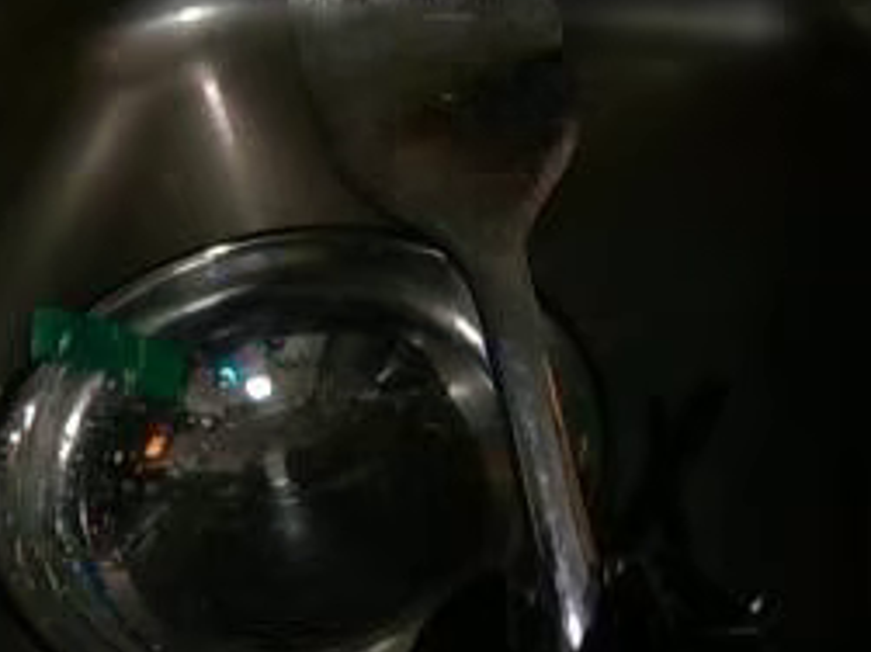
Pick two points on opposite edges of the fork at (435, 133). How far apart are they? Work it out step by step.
True span ≈ 2.1 cm
Endpoints: (339, 153), (571, 107)
Span in the image = sqrt((571 - 339)^2 + (153 - 107)^2) = 237 px
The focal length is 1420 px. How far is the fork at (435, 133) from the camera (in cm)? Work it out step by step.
Distance from the camera = focal length * true span / span in the image = 1420 * 2.1 / 237 = 12.6 cm
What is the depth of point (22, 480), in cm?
34.0
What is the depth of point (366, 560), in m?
0.338
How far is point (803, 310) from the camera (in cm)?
39.3
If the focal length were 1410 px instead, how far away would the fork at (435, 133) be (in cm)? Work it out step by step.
Distance from the camera = focal length * true span / span in the image = 1410 * 2.1 / 237 = 12.5 cm
